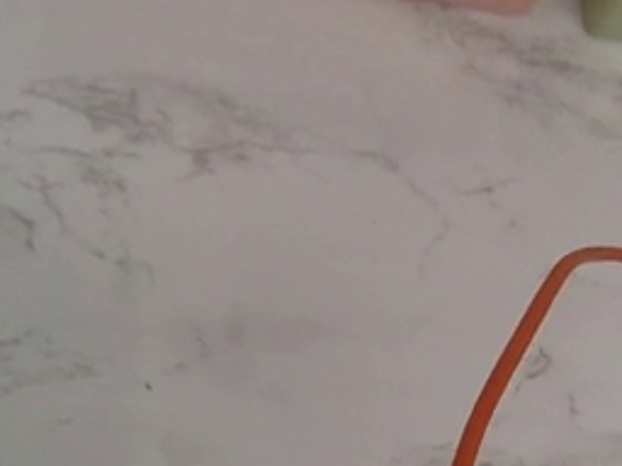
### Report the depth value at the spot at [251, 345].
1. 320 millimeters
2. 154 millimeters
1. 320 millimeters

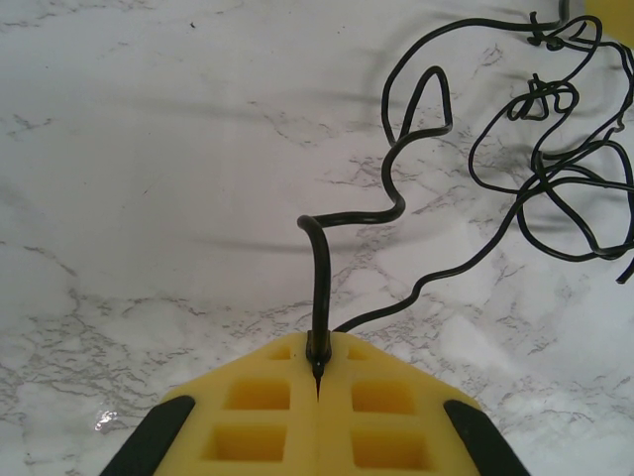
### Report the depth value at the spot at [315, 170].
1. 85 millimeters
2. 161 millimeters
2. 161 millimeters

